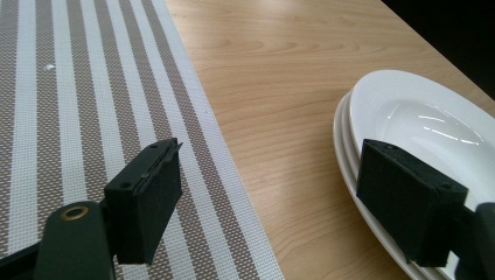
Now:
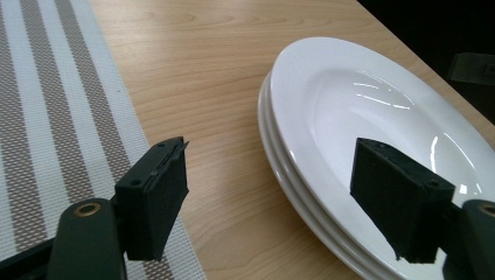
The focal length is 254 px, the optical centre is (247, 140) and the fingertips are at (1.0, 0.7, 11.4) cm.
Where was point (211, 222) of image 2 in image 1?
[289, 237]
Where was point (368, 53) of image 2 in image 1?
[438, 88]
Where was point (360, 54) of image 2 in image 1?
[430, 88]
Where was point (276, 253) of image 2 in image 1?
[349, 271]
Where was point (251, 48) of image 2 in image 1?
[314, 74]
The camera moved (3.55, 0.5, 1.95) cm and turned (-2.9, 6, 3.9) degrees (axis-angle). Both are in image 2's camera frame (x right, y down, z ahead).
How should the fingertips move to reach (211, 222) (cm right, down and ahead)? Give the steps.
Match in image 1: (289, 237)
Lens distortion: small
Without the rotation = (289, 237) rotated by (2.9, -6, -3.9) degrees = (267, 219)
Disparity in x = 267 − 211 = 56 px
Pixels from centre = 267 − 247 = 20 px
Depth = (focal length × move right − pixels from centre × move ahead) ÷ disparity = (254 × 3.55 − 20 × 1.95) ÷ 56 = (901.7 − 39) ÷ 56 = 862.7 ÷ 56 = 15.4 cm
Right of the camera = (x − centre x) × depth ÷ focal length = (211 − 247) × 15.4 ÷ 254 = -2.2 cm
Down from the camera = (y − centre y) × depth ÷ focal length = (222 − 140) × 15.4 ÷ 254 = 5.0 cm
From the fingertips = (right, down, depth) − fingertips = (-2.2, 5.0, 15.4) − (1.0, 0.7, 11.4) = (-3.2, 4.3, 4.0) cm
Is that point where the fingertips would close? no
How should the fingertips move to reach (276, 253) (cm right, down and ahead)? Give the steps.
Match in image 1: (349, 271)
Lens distortion: small
Without the rotation = (349, 271) rotated by (2.9, -6, -3.9) degrees = (325, 245)
Disparity in x = 325 − 276 = 49 px
Pixels from centre = 325 − 247 = 78 px
Depth = (focal length × move right − pixels from centre × move ahead) ÷ disparity = (254 × 3.55 − 78 × 1.95) ÷ 49 = (901.7 − 152.1) ÷ 49 = 749.6 ÷ 49 = 15.3 cm
Right of the camera = (x − centre x) × depth ÷ focal length = (276 − 247) × 15.3 ÷ 254 = 1.7 cm
Down from the camera = (y − centre y) × depth ÷ focal length = (253 − 140) × 15.3 ÷ 254 = 6.8 cm
From the fingertips = (right, down, depth) − fingertips = (1.7, 6.8, 15.3) − (1.0, 0.7, 11.4) = (0.7, 6.1, 3.9) cm
Is that point where the fingertips would close? no
